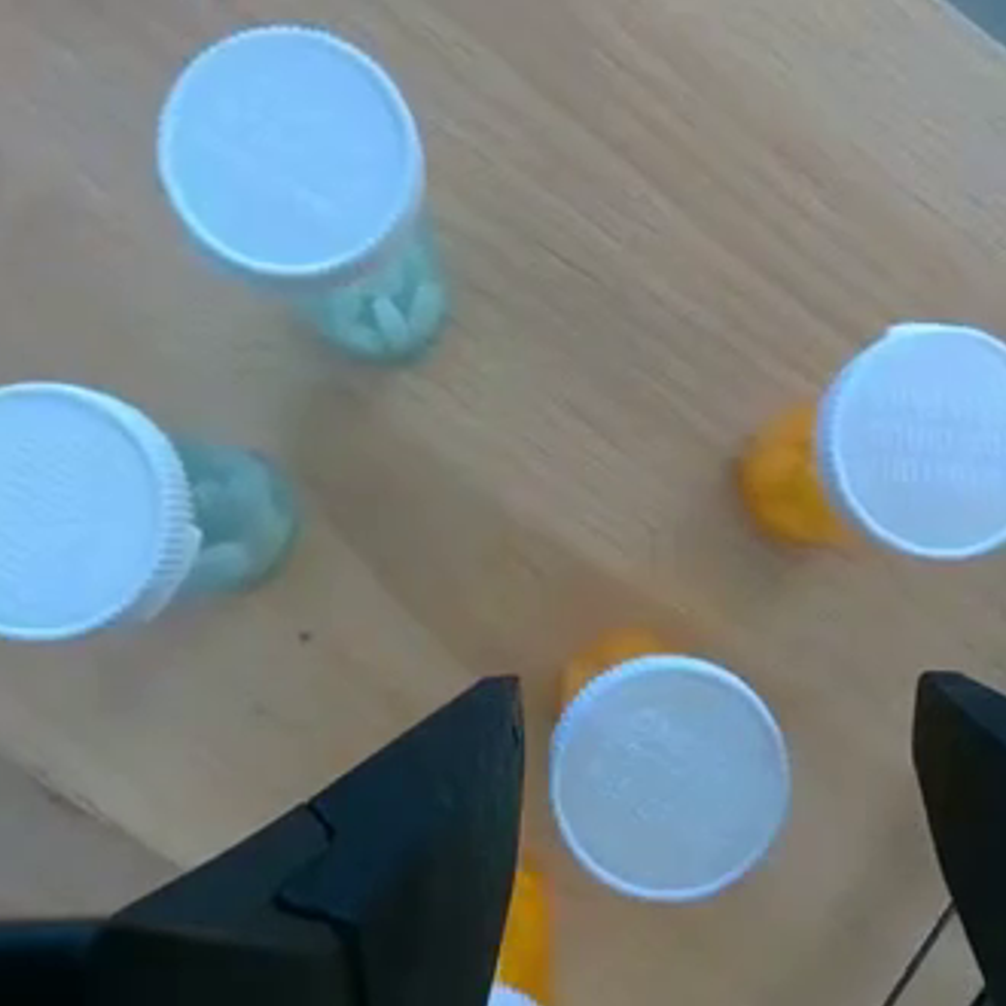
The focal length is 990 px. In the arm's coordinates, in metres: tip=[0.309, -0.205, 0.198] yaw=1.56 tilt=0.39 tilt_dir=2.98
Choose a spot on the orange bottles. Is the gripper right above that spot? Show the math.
Orange bottles: pixel (672, 778)
Going straight down, the gripper lands at: (736, 713)
Error right in the image ≈ -0.007 m
Error up in the image ≈ -0.007 m
Image right, in the arm's axes = (cos(yaw), sin(yaw)) = (cos(1.56), sin(1.56)) = (0.011, 1.000)
Image up, in the arm's axes = (-sin(yaw), cos(yaw)) = (-1.000, 0.011)
Move = error right · image right + error up · image up = -0.007 · (0.011, 1.000) + (-0.007) · (-1.000, 0.011) = (0.007, -0.007) m
New position = tip + move = (0.309, -0.205) + (0.007, -0.007) = (0.316, -0.212) m
Distance to move = √(0.007² + (-0.007)²) = 0.010 m
Lined up (within 0.02 m)? 0.010 < 0.02, so yes
